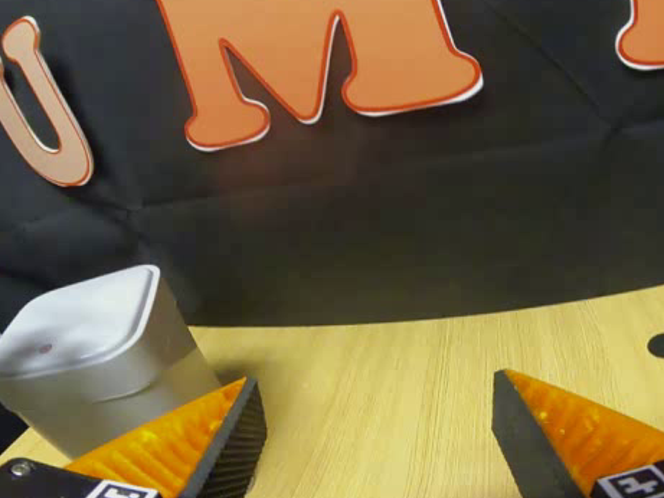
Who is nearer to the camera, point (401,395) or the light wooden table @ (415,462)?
the light wooden table @ (415,462)
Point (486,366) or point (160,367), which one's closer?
point (160,367)
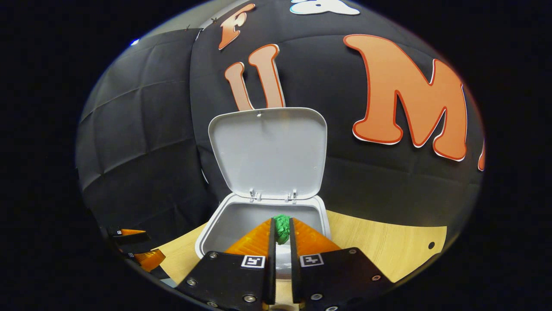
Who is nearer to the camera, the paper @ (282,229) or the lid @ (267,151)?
the paper
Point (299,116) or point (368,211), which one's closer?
point (299,116)
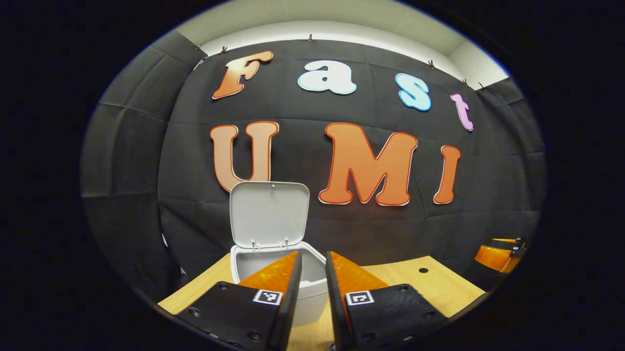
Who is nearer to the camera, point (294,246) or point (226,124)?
point (294,246)
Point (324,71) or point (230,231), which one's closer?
point (324,71)
